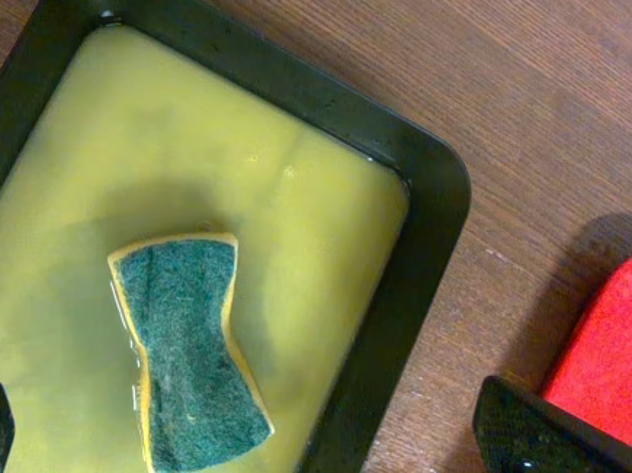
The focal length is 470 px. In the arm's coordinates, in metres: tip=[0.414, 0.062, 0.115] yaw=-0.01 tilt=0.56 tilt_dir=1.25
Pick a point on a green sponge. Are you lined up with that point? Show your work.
Green sponge: pixel (205, 421)
Where the gripper would land: (199, 340)
Offset right in the image ≈ 0.003 m
Offset up in the image ≈ -0.031 m
Image right, in the arm's axes = (cos(yaw), sin(yaw)) = (cos(-0.01), sin(-0.01)) = (1.000, -0.010)
Image up, in the arm's axes = (-sin(yaw), cos(yaw)) = (0.010, 1.000)
Move = offset right × image right + offset up × image up = 0.003 × (1.000, -0.010) + (-0.031) × (0.010, 1.000) = (0.003, -0.031) m
Goal = tip + move = (0.414, 0.062) + (0.003, -0.031) = (0.417, 0.031) m
Distance to move = √(0.003² + (-0.031)²) = 0.031 m
Lined up (within 0.02 m)? 0.031 ≥ 0.02, so no
